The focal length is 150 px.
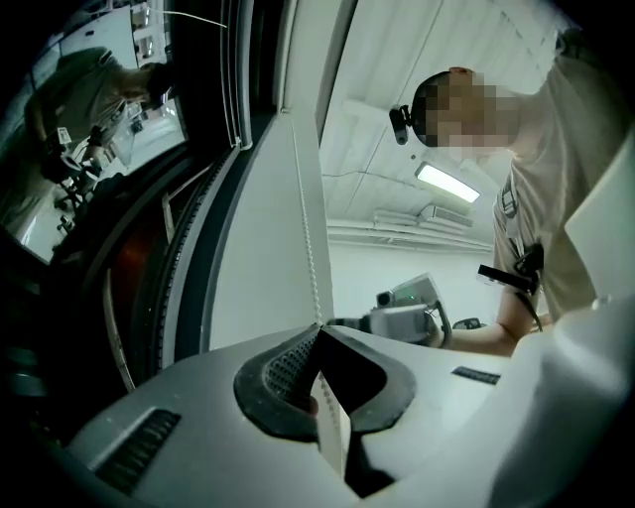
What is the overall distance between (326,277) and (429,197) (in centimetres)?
240.2

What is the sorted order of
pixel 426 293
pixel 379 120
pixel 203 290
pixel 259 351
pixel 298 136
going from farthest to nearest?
pixel 379 120, pixel 298 136, pixel 203 290, pixel 426 293, pixel 259 351

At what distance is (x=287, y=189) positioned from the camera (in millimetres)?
412

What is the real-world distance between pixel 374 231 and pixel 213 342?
2.112 m

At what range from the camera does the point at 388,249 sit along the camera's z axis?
7.716 ft

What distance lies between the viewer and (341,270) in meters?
2.104

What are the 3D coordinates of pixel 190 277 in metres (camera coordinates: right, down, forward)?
(-0.228, 0.043, 0.217)

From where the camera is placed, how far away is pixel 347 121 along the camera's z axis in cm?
107.5

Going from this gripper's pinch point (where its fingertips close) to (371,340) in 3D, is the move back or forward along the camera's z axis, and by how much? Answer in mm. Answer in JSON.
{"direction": "back", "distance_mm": 31}

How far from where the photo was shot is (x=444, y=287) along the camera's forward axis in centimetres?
227.2

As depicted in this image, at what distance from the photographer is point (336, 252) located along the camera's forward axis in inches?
86.23

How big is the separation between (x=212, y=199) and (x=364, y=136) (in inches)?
60.26

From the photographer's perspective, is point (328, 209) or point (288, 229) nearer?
point (288, 229)

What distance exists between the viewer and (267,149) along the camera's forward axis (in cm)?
49.8

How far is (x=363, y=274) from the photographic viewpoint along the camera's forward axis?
6.978ft

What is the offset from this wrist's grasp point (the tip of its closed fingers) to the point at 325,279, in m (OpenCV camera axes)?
(0.007, 0.001, 0.194)

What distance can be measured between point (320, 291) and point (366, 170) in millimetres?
1712

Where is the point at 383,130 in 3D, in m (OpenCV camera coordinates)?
(0.622, -1.176, 1.130)

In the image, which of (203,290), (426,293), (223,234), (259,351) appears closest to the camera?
(259,351)

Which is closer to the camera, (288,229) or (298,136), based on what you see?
(288,229)

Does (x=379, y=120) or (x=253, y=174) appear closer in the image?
(x=253, y=174)

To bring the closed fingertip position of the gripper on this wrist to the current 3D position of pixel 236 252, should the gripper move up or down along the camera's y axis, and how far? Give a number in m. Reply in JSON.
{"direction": "up", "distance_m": 0.055}

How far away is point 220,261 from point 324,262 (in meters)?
0.213

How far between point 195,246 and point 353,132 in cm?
156.4

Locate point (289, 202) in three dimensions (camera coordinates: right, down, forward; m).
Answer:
(-0.079, -0.135, 0.387)

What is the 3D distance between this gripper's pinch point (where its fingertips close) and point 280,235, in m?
0.260

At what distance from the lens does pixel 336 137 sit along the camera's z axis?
121.2 centimetres
